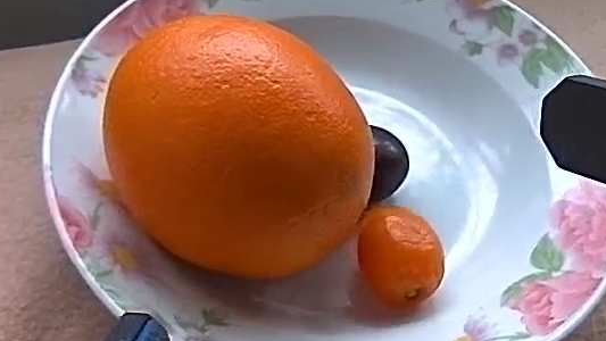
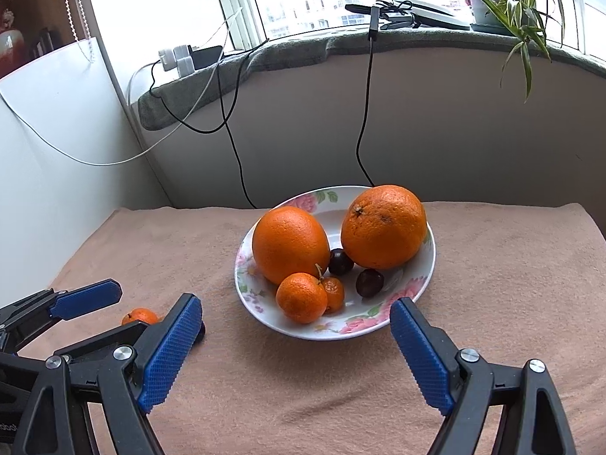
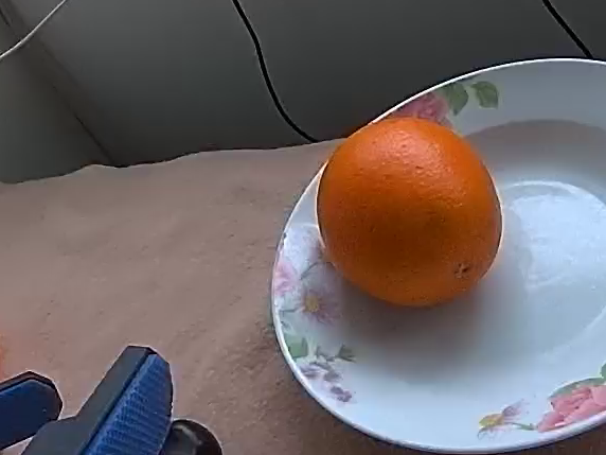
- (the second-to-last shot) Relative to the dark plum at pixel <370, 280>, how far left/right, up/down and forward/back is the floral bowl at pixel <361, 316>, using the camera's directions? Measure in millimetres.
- 11 mm left, 23 mm down and 18 mm back
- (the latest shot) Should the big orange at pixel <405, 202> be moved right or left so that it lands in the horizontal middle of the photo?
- Left
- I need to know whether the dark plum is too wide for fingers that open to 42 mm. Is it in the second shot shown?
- No
